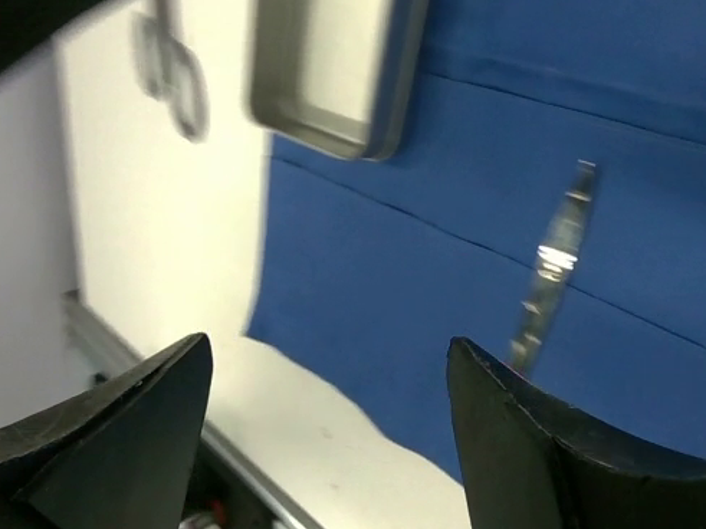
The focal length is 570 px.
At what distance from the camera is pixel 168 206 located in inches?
17.74

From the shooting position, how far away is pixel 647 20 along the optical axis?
0.628 feet

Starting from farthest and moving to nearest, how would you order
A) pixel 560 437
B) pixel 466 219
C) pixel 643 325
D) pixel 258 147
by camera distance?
1. pixel 258 147
2. pixel 466 219
3. pixel 643 325
4. pixel 560 437

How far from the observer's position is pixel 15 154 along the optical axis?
1.896ft

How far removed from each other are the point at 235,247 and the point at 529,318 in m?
0.22

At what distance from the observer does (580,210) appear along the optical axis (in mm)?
221

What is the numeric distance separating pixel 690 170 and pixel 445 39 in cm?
11.3

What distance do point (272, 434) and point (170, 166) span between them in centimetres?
21.9

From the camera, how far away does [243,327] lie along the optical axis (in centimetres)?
41.4

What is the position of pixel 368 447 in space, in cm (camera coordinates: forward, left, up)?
(34.6, -1.0, -11.3)

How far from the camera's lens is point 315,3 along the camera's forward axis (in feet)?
0.96

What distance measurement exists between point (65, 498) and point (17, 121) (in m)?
0.61

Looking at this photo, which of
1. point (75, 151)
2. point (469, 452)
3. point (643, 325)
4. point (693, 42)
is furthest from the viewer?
point (75, 151)

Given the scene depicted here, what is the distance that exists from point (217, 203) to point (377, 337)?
6.34 inches

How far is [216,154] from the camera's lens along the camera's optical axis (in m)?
0.39

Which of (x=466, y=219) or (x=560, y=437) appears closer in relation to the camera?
(x=560, y=437)

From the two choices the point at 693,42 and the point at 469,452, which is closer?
the point at 469,452

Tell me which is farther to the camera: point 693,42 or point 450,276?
point 450,276

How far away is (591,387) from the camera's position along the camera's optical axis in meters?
0.23

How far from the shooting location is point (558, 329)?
0.24m

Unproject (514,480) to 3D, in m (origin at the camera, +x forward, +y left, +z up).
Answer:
(0.087, -0.025, -0.034)

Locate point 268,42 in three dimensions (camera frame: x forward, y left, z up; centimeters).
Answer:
(30.3, 4.5, 11.8)

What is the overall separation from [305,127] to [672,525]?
0.948ft
